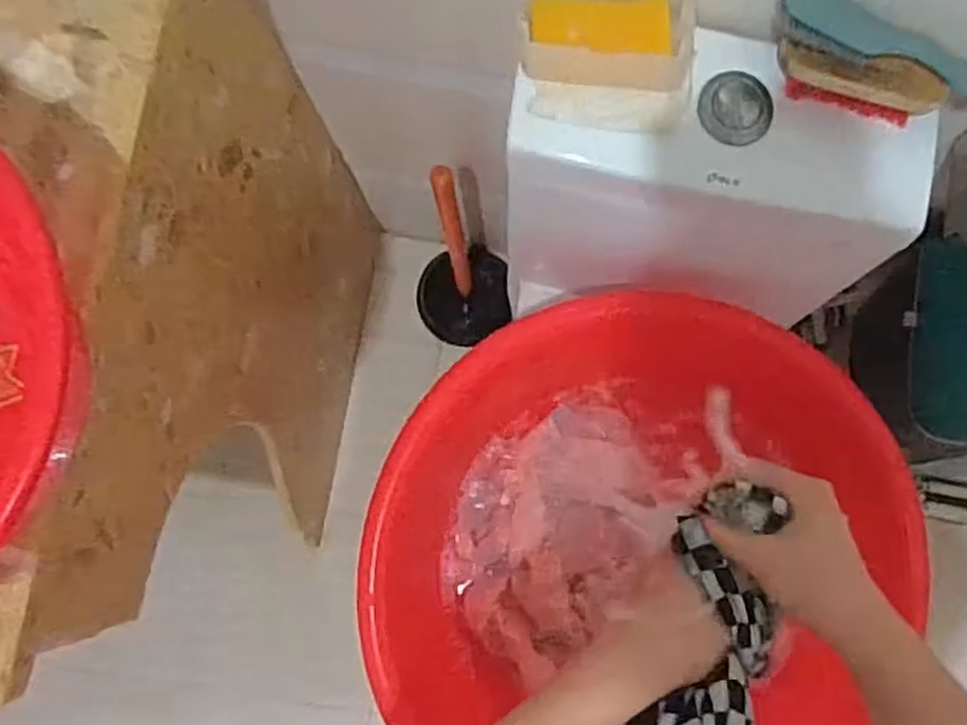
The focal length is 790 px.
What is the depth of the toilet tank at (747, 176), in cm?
78.0
